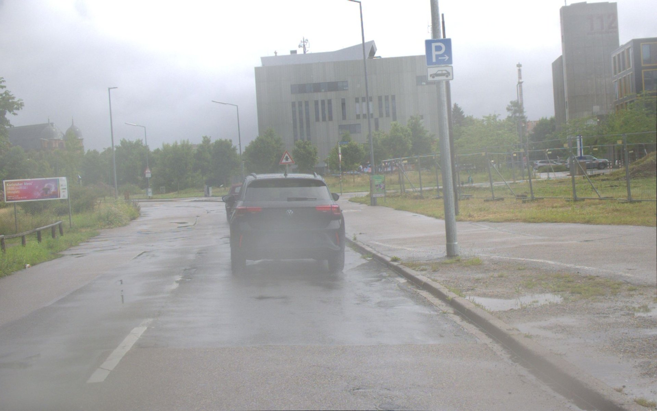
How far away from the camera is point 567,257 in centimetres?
1654

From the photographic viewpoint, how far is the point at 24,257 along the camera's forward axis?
22993 mm

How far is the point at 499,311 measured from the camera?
1155 centimetres

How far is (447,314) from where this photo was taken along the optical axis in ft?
39.9

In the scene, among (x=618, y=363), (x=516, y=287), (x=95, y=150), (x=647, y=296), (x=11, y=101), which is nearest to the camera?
(x=618, y=363)

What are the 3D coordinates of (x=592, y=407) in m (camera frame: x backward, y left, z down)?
(-7.62, -1.73, 1.33)

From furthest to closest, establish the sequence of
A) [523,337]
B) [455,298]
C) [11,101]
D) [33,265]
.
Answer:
[11,101], [33,265], [455,298], [523,337]

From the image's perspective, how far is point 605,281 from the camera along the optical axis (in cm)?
1350

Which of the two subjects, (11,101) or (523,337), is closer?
(523,337)

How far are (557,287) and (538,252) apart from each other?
4.44m

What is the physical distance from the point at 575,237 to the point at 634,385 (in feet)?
40.8

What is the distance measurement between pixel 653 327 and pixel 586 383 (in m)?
2.39

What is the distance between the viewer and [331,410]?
7.48 metres

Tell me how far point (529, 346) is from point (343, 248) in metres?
7.87

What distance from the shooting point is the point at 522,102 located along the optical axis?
1827 cm

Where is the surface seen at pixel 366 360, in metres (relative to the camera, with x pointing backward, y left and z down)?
(-9.34, -0.32, 1.26)

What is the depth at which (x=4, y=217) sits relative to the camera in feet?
141

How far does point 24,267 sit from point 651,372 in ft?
54.4

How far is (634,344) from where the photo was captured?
30.1ft

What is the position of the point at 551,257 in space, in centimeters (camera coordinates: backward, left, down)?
(-1675, -321, 79)

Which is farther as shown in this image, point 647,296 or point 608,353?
point 647,296

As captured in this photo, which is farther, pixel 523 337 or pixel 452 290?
pixel 452 290

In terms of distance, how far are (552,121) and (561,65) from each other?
0.87 m
